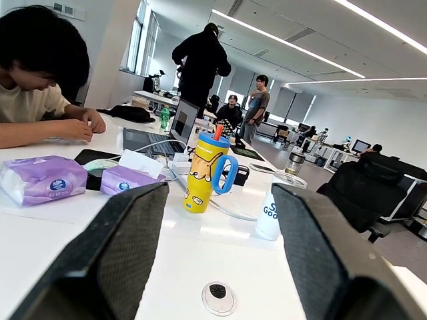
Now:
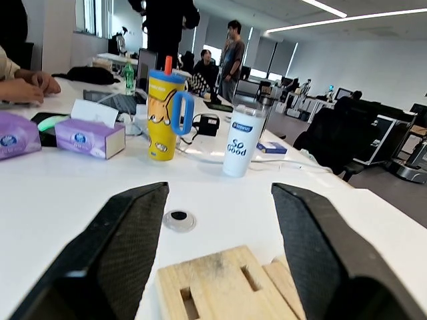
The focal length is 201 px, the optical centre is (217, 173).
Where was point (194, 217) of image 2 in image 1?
[234, 295]
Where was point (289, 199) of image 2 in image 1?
on the gripper
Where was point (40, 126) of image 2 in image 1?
[86, 167]
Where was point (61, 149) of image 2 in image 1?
[103, 193]
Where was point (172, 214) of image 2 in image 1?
[210, 288]
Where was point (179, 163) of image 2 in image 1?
[212, 217]
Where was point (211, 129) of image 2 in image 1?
[239, 179]
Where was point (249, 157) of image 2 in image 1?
hidden
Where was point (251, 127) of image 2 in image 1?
hidden
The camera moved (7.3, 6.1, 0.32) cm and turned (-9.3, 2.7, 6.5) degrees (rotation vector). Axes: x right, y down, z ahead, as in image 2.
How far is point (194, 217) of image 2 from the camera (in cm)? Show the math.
Match in image 1: (234, 295)
Lens distortion: small
Without the rotation = (234, 295) rotated by (9.3, -2.7, -6.5) degrees = (234, 252)
Disparity in x = 234 - 194 = 40 px
Pixels from centre = 234 - 217 = 17 px
Depth = (focal length * move right - pixels from centre * move ahead) / disparity = (201 * 7.3 - 17 * 0.32) / 40 = (1467.3 - 5.44) / 40 = 1461.86 / 40 = 36.5 cm
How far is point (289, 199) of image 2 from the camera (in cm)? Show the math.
Match in image 1: it moves with the camera, so can't triangulate
Depth by eye: about 7.8 cm
